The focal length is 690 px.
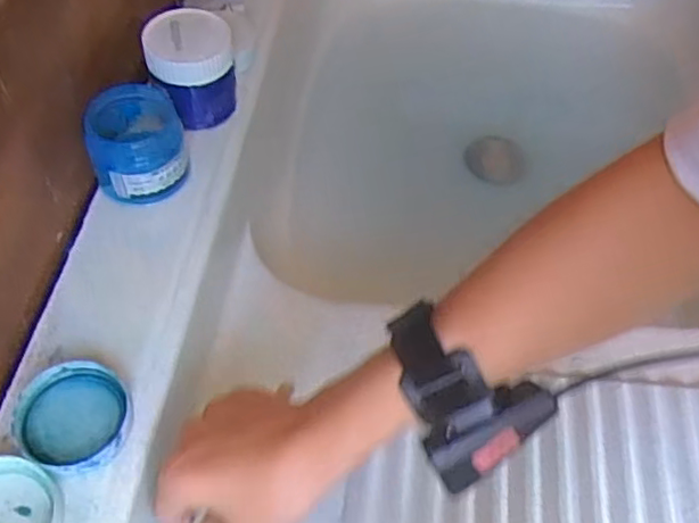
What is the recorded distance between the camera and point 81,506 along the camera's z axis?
1.101 ft

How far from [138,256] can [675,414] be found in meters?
0.342

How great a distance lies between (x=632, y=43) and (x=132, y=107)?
696 mm

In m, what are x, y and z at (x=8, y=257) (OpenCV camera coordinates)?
(-0.175, -0.002, 0.355)

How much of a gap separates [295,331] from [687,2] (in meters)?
0.696

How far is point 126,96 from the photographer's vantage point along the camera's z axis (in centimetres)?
43.1

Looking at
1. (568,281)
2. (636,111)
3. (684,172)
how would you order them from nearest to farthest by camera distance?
(684,172), (568,281), (636,111)

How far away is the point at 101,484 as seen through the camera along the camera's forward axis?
1.128ft

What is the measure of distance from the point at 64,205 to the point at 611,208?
312 mm

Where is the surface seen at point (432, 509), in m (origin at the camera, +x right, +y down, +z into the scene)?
(0.048, 0.146, 0.405)

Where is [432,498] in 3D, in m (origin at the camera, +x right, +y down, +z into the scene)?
(0.049, 0.140, 0.407)

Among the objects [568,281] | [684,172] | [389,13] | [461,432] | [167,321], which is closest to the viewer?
[684,172]

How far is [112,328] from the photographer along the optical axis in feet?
1.273

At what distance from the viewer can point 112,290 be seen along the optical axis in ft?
1.320

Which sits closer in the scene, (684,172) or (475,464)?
(684,172)

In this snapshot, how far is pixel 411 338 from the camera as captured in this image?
0.312 meters

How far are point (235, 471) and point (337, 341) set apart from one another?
0.530ft

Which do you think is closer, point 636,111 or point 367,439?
point 367,439

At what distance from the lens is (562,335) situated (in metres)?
0.304

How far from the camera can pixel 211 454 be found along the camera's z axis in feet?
1.107

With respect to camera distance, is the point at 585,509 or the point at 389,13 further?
the point at 389,13

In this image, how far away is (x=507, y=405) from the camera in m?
0.338

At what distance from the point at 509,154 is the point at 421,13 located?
23.4 centimetres
